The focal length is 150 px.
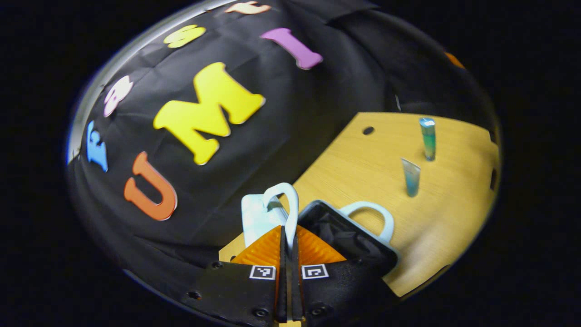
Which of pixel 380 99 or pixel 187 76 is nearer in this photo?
pixel 187 76

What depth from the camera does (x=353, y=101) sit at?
1.892 feet

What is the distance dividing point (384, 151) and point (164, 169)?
0.84 m

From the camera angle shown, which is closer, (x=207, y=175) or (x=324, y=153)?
(x=207, y=175)

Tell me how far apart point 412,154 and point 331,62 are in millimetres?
557

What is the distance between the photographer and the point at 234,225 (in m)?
0.61

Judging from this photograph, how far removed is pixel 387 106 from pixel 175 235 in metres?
1.44

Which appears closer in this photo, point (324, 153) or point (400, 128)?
point (400, 128)

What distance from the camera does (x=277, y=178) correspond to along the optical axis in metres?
0.60

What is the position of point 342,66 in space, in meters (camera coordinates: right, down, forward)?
(0.260, -0.545, 0.500)

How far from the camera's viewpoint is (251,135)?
0.51 m

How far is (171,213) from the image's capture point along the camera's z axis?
0.49m

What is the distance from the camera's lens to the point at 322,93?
1.754 feet

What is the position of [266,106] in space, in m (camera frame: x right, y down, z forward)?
(-0.081, -0.254, 0.492)

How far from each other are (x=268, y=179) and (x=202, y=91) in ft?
1.58

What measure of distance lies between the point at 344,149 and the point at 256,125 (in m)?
0.36

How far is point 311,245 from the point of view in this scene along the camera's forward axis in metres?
0.10

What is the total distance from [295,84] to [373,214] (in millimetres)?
571

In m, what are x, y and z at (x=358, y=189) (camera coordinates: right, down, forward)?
(0.209, 0.076, 0.393)

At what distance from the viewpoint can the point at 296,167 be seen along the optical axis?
0.61 metres

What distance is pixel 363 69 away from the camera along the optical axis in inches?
20.08
